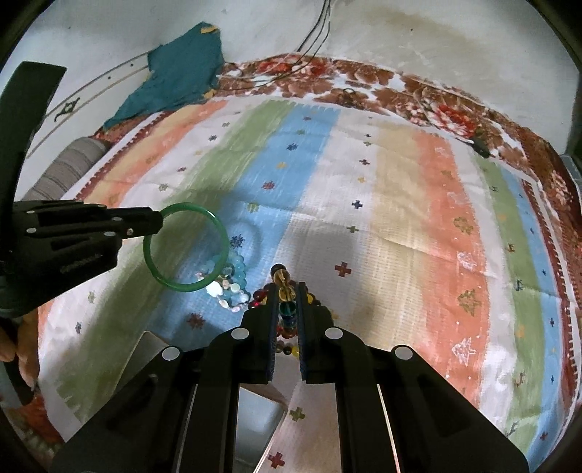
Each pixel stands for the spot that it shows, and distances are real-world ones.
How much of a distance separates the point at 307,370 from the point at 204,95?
0.832 meters

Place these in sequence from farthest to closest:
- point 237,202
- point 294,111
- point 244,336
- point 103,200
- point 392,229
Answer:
point 294,111, point 103,200, point 237,202, point 392,229, point 244,336

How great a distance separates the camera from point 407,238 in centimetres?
27.9

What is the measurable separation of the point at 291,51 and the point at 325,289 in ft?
2.985

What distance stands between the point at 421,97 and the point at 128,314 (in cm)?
90.7

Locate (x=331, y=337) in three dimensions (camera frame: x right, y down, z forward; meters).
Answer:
(0.015, 0.036, 0.074)

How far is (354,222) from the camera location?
0.298m

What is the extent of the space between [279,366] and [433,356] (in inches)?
6.89

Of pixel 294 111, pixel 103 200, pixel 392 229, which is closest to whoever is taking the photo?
pixel 392 229

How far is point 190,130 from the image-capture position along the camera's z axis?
48.4cm

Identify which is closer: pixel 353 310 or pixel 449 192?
pixel 353 310

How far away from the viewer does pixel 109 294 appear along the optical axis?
0.236m

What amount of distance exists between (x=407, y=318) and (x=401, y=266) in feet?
0.224

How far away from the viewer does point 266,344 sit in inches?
2.90

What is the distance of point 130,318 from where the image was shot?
0.220m

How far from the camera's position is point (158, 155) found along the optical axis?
16.93 inches

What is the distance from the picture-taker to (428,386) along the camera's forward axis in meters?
0.047

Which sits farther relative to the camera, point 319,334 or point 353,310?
point 353,310

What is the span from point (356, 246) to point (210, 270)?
0.187m

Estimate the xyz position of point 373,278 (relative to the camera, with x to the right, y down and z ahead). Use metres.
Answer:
(0.100, 0.049, 0.253)

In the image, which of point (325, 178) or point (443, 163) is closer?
point (325, 178)

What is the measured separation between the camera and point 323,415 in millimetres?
166

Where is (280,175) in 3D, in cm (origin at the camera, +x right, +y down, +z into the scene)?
(-1.7, -10.4, 36.5)
